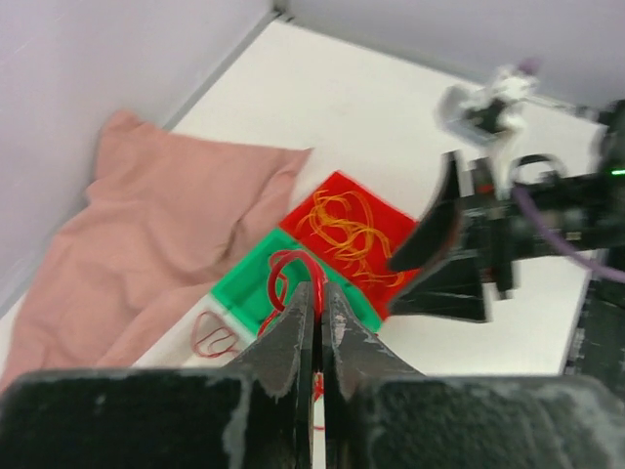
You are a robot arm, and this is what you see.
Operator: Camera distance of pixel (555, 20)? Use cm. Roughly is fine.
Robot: 68 centimeters.
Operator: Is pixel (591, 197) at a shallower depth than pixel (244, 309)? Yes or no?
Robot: Yes.
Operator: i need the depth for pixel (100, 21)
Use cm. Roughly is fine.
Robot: 59 centimeters.
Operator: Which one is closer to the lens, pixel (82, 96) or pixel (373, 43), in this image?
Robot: Pixel (82, 96).
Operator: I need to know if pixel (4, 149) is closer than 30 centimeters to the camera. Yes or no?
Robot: No.
